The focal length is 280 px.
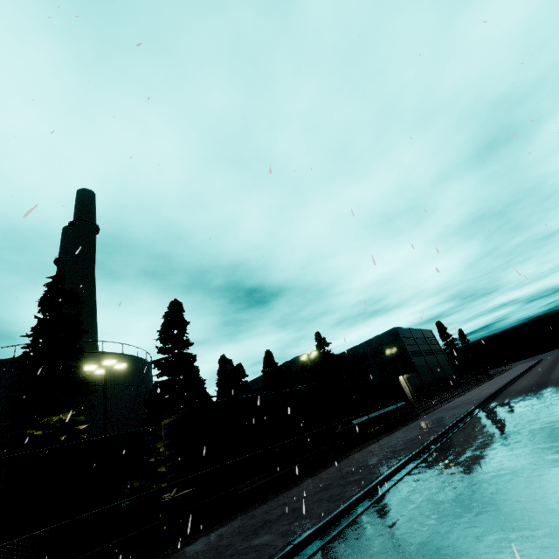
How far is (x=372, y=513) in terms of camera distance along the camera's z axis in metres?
8.33

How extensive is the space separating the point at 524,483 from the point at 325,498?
6322 millimetres

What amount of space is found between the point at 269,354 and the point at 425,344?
43130mm

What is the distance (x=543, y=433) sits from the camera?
10594mm

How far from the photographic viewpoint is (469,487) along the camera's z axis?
7.88m

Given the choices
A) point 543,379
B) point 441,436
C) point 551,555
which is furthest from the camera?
point 543,379

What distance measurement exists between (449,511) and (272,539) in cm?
485

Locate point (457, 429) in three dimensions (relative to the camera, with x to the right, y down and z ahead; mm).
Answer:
(10533, 8876, 16562)

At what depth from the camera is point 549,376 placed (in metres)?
29.3

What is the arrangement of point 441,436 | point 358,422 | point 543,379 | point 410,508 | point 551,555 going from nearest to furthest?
point 551,555 → point 410,508 → point 441,436 → point 358,422 → point 543,379

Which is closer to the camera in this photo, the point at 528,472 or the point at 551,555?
the point at 551,555

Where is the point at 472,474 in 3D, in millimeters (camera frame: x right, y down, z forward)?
(6062, 6144, 8797)

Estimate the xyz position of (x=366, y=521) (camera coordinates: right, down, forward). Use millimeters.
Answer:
(2440, 6805, 7848)

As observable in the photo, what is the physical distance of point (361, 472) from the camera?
12.5 metres

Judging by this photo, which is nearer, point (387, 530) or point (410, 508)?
point (387, 530)

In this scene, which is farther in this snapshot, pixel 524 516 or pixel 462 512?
pixel 462 512

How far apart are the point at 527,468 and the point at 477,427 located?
30.1 feet

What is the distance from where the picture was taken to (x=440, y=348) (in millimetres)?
75875

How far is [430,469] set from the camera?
10750 millimetres

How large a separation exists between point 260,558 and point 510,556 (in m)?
5.43

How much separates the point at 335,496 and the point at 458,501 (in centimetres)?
445

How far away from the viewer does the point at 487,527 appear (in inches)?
222

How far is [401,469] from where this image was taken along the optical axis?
1161 centimetres
